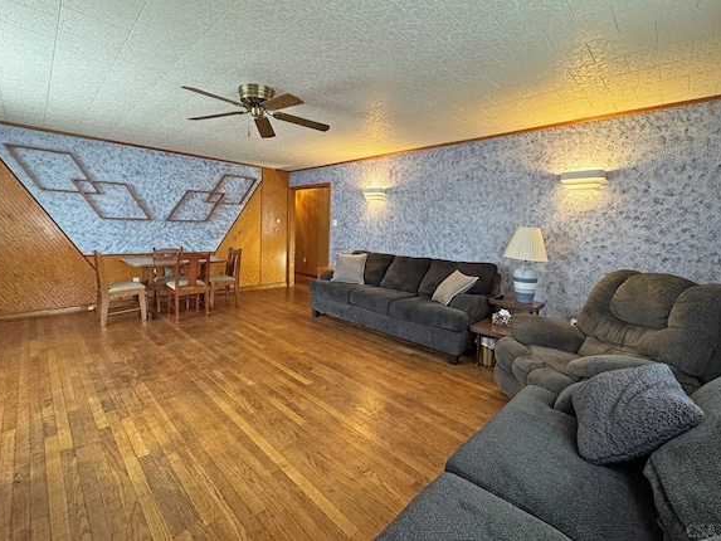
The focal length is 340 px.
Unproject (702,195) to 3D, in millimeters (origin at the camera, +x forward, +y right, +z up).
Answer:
(2821, 2850, 624)

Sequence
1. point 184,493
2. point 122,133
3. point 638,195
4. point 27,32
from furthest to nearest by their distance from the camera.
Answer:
1. point 122,133
2. point 638,195
3. point 27,32
4. point 184,493

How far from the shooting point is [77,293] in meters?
4.96

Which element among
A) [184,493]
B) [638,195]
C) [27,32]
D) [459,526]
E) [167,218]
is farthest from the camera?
[167,218]

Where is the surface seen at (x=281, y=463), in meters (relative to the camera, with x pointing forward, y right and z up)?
(1.90, -0.43, -1.06)

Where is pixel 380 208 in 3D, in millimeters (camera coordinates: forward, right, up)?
(5456, 322, 988)

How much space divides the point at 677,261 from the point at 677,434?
2599 mm

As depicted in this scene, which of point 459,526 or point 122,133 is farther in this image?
point 122,133

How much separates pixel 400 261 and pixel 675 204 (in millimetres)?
2852

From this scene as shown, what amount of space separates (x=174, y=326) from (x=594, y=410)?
443 cm

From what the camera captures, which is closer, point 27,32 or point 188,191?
point 27,32

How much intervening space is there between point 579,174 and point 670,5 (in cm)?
173

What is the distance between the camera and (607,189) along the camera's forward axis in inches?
130

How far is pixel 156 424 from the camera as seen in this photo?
2.24 m

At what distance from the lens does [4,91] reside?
10.5ft

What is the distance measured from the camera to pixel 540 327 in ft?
8.31

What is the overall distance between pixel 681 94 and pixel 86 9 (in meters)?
4.18

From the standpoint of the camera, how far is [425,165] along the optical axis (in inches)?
188

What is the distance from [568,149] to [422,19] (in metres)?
2.44

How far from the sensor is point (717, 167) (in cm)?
275

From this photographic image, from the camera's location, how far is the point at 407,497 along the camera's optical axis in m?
1.67

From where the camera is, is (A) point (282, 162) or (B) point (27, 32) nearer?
(B) point (27, 32)

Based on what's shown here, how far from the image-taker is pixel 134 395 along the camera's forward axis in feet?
8.52
